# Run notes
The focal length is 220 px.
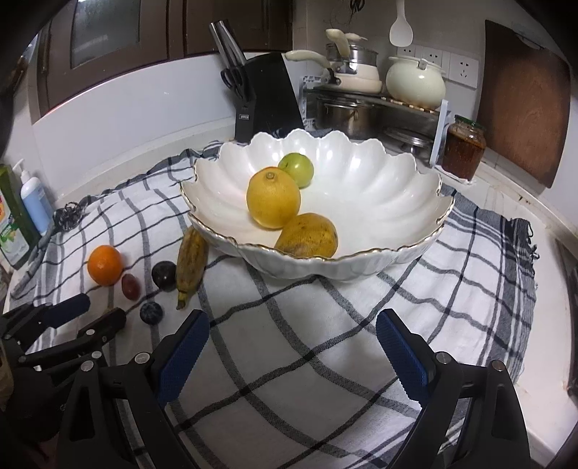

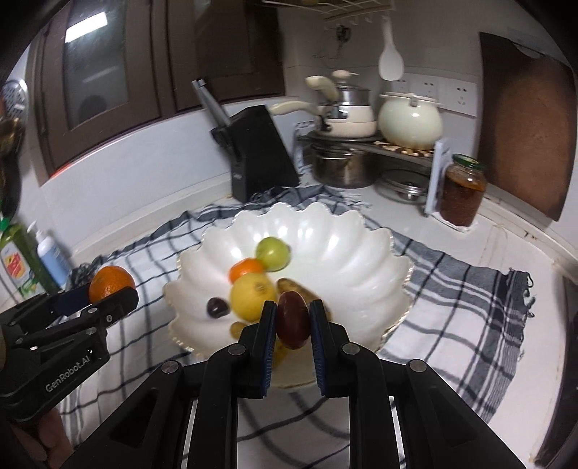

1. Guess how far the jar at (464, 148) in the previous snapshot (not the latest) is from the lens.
~0.34 metres
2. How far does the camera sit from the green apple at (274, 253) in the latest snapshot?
~0.30 metres
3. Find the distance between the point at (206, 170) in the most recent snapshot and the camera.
~0.53 metres
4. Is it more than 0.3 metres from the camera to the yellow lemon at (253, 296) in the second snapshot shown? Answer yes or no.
no
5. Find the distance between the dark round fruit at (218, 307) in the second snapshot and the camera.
~0.25 metres
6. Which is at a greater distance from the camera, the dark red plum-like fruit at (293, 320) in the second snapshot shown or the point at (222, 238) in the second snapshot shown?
the point at (222, 238) in the second snapshot shown
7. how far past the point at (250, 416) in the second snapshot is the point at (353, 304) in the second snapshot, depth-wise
~0.09 metres
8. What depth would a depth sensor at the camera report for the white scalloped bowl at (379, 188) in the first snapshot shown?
~0.29 metres
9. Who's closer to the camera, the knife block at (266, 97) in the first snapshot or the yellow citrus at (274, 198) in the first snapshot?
the yellow citrus
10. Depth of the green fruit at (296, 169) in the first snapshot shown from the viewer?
~0.27 metres
